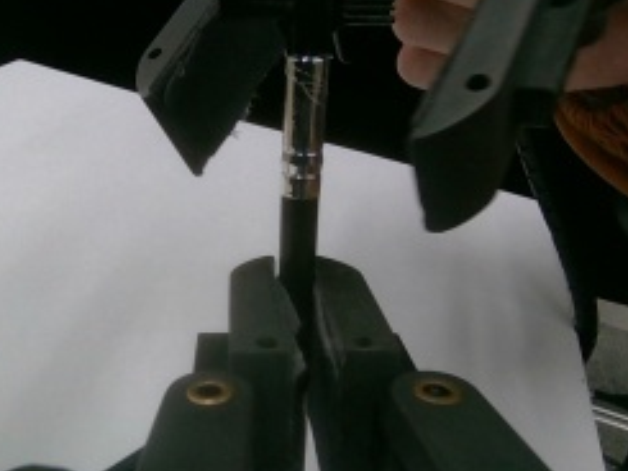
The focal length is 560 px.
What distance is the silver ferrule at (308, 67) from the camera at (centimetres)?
I'd estimate 8.6 cm.
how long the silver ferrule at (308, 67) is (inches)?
Looks like 0.9 in.
